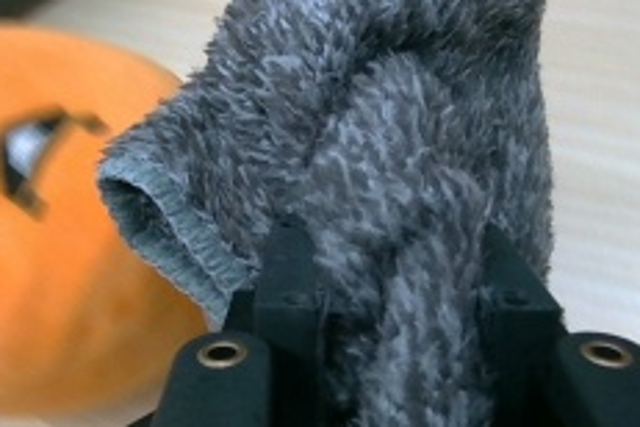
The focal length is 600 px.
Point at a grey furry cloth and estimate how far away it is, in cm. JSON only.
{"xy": [356, 120], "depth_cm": 8.5}
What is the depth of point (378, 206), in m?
0.078
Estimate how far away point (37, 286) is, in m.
0.158
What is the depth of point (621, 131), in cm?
24.7
